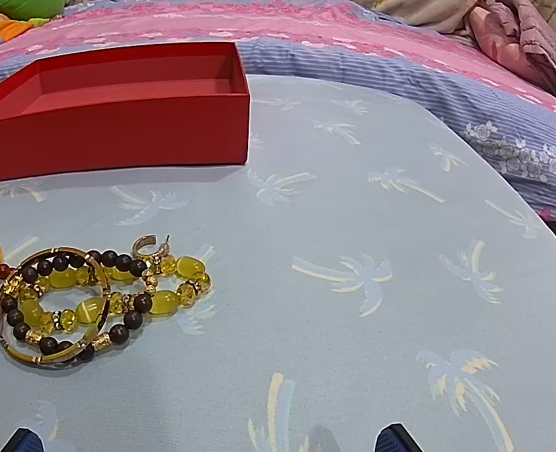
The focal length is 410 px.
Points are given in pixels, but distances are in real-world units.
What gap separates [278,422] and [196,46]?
427 mm

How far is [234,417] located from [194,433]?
0.050 feet

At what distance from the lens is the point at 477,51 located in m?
1.119

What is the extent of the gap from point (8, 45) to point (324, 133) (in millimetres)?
658

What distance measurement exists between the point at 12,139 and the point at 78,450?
221 mm

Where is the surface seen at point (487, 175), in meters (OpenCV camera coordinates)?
(0.188, -0.053, 0.336)

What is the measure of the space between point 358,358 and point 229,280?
6.9 cm

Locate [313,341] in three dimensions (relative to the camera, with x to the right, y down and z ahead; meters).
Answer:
(0.015, 0.046, 0.164)

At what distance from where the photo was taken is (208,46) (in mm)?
445

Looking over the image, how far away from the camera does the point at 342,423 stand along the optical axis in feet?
0.438

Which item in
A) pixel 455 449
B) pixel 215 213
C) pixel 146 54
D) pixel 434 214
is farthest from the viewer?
pixel 146 54

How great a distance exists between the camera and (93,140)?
252mm

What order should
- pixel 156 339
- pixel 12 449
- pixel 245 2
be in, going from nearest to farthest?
pixel 12 449 → pixel 156 339 → pixel 245 2

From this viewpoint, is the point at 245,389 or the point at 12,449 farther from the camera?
the point at 245,389

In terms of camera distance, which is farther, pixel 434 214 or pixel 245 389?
pixel 434 214

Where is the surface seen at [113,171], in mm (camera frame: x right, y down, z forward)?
(-110, -41, 266)

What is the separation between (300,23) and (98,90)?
20.02 inches

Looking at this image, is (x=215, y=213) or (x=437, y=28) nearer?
(x=215, y=213)

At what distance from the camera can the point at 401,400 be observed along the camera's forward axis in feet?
0.473

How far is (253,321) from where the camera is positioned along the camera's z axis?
0.169 m

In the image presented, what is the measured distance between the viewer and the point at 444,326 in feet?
0.587

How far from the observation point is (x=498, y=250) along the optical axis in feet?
0.783

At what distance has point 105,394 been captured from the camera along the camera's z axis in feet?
0.433
